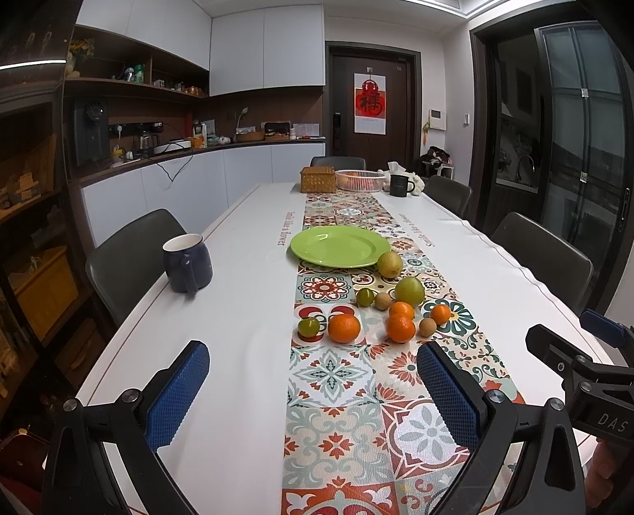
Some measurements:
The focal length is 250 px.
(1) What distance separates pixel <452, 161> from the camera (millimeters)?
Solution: 2091 millimeters.
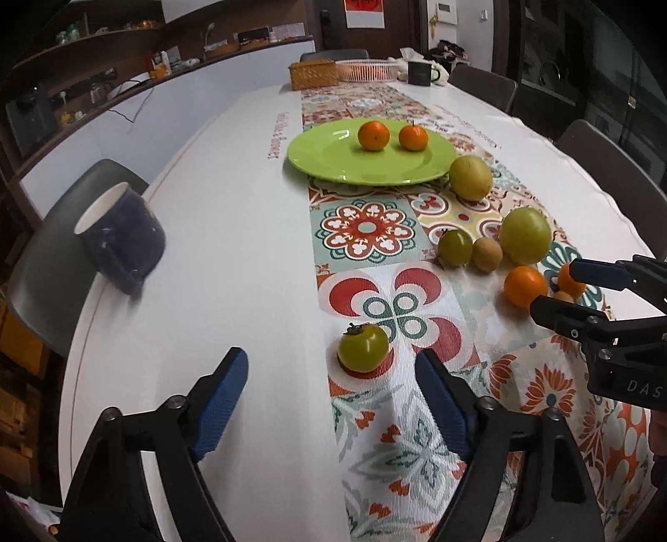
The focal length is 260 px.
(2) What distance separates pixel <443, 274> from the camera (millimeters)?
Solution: 186 millimeters.
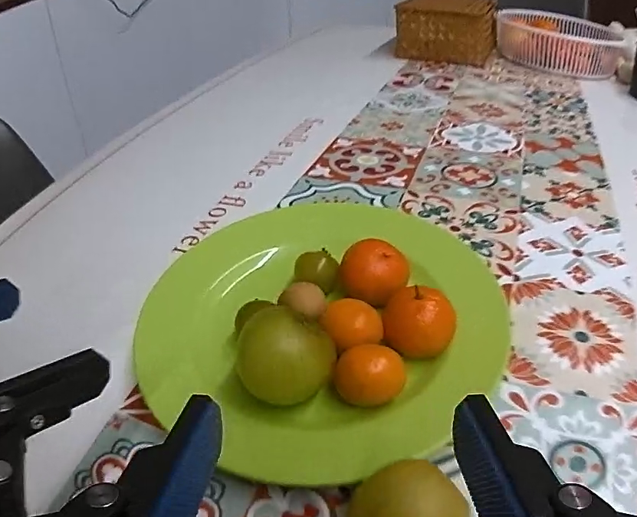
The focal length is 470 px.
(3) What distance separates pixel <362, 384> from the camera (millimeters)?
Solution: 221 millimeters.
